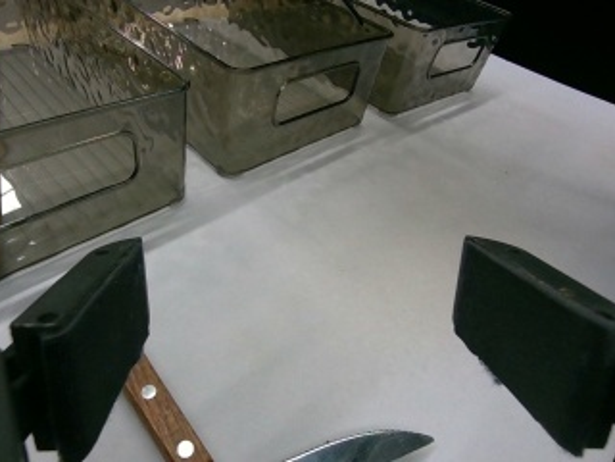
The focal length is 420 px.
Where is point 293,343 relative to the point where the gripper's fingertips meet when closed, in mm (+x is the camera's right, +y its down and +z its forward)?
(-6, 46, 87)

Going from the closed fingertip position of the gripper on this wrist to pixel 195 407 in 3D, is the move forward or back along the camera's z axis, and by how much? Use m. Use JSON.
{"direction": "forward", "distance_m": 0.055}

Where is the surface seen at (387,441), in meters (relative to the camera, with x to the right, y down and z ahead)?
(0.032, 0.084, 0.170)

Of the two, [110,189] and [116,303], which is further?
[110,189]

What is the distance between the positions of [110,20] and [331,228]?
22.4 cm

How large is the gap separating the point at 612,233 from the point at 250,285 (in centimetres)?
27.2

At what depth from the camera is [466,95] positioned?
1.498 ft

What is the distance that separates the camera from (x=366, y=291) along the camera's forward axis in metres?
0.23

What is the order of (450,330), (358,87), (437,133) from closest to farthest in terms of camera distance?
(450,330), (358,87), (437,133)

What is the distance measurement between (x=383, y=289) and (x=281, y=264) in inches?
2.30

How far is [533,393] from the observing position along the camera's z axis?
78mm

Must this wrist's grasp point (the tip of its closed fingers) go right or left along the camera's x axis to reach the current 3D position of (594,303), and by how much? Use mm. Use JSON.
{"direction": "right", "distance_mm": 47}

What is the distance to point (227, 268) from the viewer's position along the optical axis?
8.86 inches

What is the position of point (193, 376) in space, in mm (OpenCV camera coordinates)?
(-50, 63, 178)

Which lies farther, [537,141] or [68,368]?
[537,141]

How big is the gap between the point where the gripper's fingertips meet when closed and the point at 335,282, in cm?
12.3

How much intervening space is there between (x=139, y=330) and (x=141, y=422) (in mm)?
92

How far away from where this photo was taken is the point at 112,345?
0.247 ft

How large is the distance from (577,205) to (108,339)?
365 mm

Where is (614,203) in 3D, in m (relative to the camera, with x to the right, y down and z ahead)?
(0.243, -0.022, 0.354)

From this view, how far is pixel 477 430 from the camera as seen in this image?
0.623 ft

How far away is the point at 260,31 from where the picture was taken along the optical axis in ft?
1.37

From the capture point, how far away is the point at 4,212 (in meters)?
0.22

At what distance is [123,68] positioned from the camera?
0.25 meters

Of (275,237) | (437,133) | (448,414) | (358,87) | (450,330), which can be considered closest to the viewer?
(448,414)

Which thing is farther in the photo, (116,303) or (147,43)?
(147,43)

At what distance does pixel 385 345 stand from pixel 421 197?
134 mm
